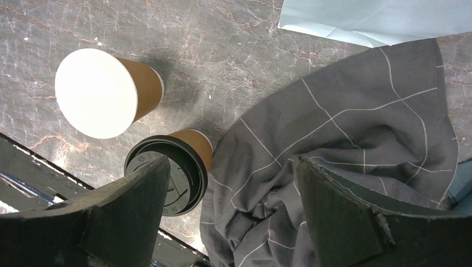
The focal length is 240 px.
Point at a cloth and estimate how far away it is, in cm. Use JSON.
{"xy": [358, 117], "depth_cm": 27.8}
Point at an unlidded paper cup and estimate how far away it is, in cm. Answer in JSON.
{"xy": [108, 86], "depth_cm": 22.8}
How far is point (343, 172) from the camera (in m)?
0.24
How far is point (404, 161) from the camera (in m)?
0.27
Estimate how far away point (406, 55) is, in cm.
25.8
